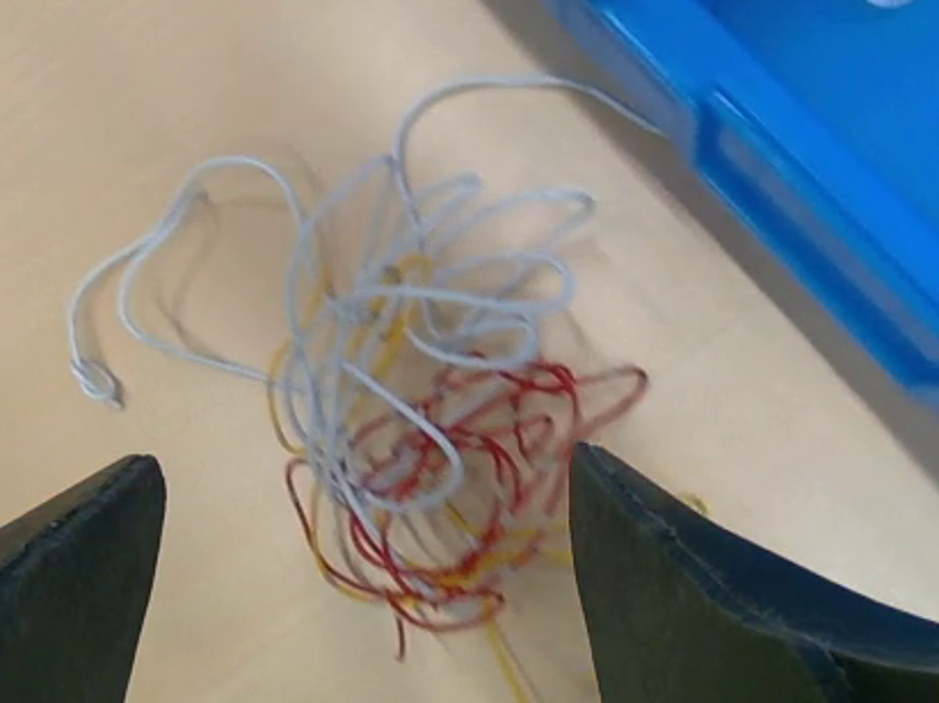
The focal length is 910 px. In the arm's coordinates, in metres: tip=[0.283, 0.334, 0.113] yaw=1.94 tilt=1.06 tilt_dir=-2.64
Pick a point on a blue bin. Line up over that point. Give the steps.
Blue bin: pixel (896, 147)
Where the gripper would land: (453, 482)
Offset right in the picture ~ 0.107 m
Offset up in the picture ~ 0.075 m
Picture right, in the arm's axes = (cos(yaw), sin(yaw)) = (cos(1.94), sin(1.94)) = (-0.361, 0.933)
Picture up, in the arm's axes = (-sin(yaw), cos(yaw)) = (-0.933, -0.361)
Move = offset right * picture right + offset up * picture up = 0.107 * (-0.361, 0.933) + 0.075 * (-0.933, -0.361) = (-0.109, 0.073) m
Goal = tip + move = (0.283, 0.334) + (-0.109, 0.073) = (0.174, 0.407) m
Length of the move = sqrt((-0.109)**2 + 0.073**2) = 0.131 m
Lined up already (within 0.02 m)? 0.131 >= 0.02, so no
